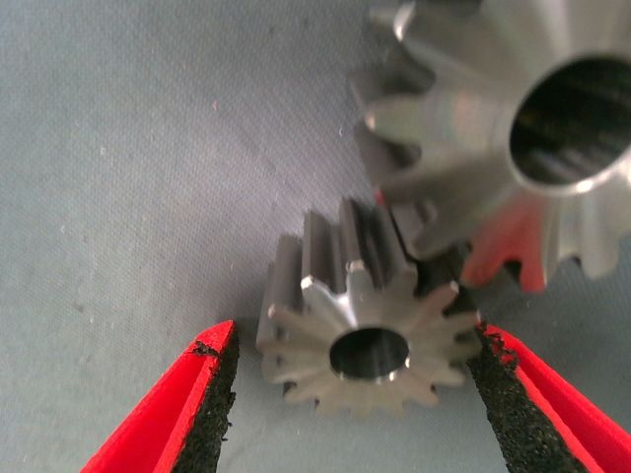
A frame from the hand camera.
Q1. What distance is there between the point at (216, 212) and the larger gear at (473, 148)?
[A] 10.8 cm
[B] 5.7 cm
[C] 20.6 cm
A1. B

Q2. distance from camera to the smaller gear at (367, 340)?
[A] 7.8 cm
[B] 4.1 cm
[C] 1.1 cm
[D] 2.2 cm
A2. A

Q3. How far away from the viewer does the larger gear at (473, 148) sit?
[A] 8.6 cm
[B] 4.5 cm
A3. B

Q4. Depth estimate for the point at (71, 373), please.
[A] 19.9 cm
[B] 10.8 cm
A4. B

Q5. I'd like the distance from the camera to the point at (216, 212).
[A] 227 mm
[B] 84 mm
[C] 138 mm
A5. B

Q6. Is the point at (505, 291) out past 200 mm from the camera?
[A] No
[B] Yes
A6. A

